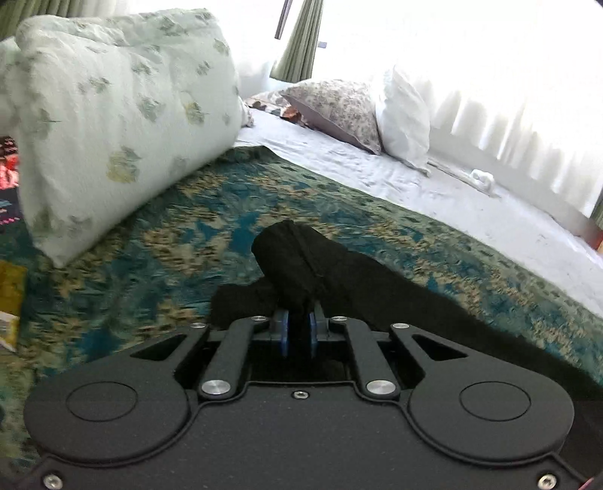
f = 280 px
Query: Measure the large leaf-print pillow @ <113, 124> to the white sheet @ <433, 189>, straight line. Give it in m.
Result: 0.779 metres
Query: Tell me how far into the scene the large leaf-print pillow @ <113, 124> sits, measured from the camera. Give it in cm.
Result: 23.7 centimetres
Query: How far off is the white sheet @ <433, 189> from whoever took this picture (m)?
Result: 0.748 metres
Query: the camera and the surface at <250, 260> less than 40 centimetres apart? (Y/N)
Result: Y
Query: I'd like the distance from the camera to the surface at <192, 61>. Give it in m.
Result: 0.372 metres
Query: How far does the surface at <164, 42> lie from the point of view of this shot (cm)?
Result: 34.3 centimetres
